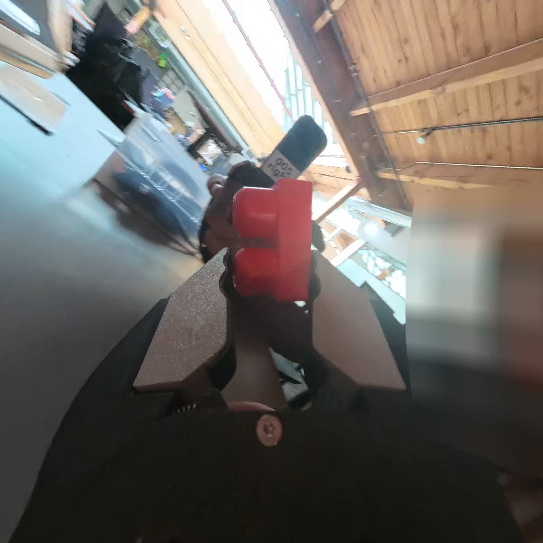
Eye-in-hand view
<question>6.7 cm — is the red two-stud brick at (270, 241) closer than that to the camera? Answer in JSON.</question>
<answer>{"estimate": false}</answer>
<question>20 cm — is the point at (78, 103) closer than that to the camera? Answer in JSON.</question>
<answer>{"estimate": false}</answer>
<question>22 cm — is the point at (258, 237) closer than that to the camera? Answer in JSON.</question>
<answer>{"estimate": true}</answer>
<question>450 cm — is the point at (529, 111) closer than that to the camera? Answer in JSON.</question>
<answer>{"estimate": true}</answer>
<question>300 cm — is the point at (269, 34) closer than that to the camera? Answer in JSON.</question>
<answer>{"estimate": false}</answer>
